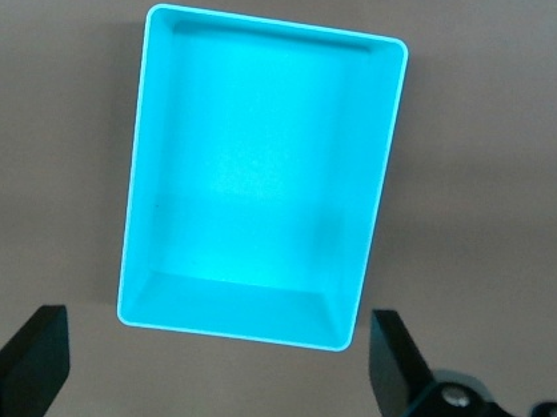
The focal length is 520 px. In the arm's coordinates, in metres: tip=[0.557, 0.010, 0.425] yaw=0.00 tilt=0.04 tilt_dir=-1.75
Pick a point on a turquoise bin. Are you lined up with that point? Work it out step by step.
Turquoise bin: pixel (257, 172)
Where the gripper would land: (247, 126)
Offset right in the image ≈ 0.011 m
Offset up in the image ≈ -0.052 m
Image right, in the arm's axes = (cos(yaw), sin(yaw)) = (cos(0.00), sin(0.00)) = (1.000, 0.000)
Image up, in the arm's axes = (-sin(yaw), cos(yaw)) = (0.000, 1.000)
Move = offset right × image right + offset up × image up = 0.011 × (1.000, 0.000) + (-0.052) × (0.000, 1.000) = (0.011, -0.052) m
New position = tip + move = (0.557, 0.010) + (0.011, -0.052) = (0.568, -0.042) m
Length of the move = √(0.011² + (-0.052)²) = 0.053 m
Lined up (within 0.02 m)? 0.053 ≥ 0.02, so no
